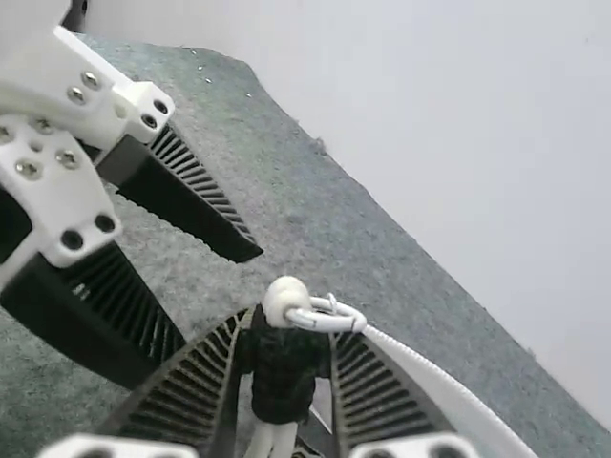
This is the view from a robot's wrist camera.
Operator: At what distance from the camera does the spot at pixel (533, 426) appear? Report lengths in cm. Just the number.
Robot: 40.6
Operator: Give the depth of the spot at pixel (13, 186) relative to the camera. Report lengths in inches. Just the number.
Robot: 4.0
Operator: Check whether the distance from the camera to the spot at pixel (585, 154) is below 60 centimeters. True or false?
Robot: true
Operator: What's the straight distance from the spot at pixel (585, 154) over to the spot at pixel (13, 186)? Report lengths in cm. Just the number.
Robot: 45.2
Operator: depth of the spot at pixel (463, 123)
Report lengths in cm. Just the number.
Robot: 47.6
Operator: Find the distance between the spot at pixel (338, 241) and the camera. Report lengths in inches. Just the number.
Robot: 19.0
